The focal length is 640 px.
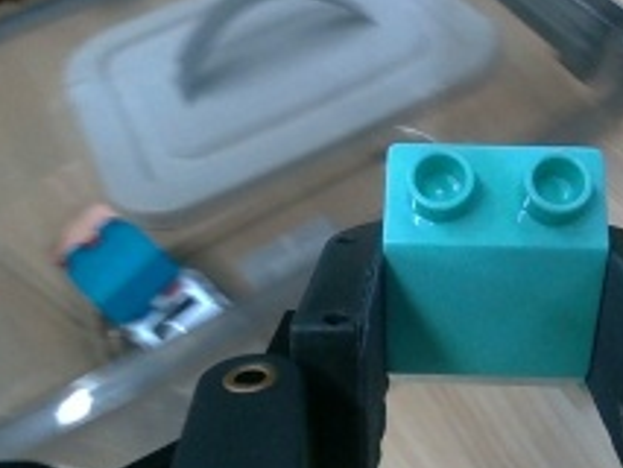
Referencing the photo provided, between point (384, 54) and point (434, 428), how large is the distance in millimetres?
227

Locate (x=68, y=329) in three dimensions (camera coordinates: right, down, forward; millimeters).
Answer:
(-108, 43, 311)

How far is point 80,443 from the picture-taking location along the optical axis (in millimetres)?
168

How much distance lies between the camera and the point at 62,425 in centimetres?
15.9

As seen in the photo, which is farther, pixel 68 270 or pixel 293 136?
pixel 293 136

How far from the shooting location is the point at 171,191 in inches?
13.91

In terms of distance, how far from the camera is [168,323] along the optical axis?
262 millimetres

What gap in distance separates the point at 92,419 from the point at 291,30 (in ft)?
1.01

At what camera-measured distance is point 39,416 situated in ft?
0.53

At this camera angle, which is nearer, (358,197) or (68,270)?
(68,270)

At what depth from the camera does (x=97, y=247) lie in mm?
280

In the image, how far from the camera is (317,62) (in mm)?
390

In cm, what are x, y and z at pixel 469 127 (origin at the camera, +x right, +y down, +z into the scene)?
(8.8, -6.0, 34.6)

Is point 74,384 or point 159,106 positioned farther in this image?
point 159,106

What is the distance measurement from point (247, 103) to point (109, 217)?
12.0 cm

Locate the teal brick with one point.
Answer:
(495, 261)

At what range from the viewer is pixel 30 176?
297 millimetres

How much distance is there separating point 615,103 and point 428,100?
0.18 metres
